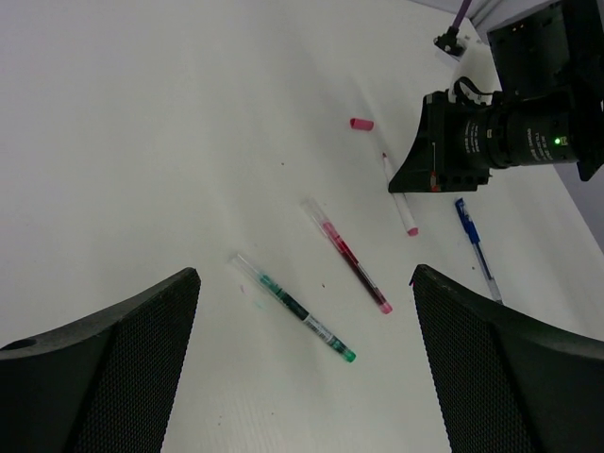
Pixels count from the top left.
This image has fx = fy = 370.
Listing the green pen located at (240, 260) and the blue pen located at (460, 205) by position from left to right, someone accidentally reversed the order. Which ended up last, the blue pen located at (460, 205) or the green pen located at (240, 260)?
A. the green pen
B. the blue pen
A. the green pen
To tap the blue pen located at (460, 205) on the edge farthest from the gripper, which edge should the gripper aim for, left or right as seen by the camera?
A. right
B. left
A. right
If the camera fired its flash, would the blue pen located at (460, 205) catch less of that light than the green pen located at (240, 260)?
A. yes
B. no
A. yes
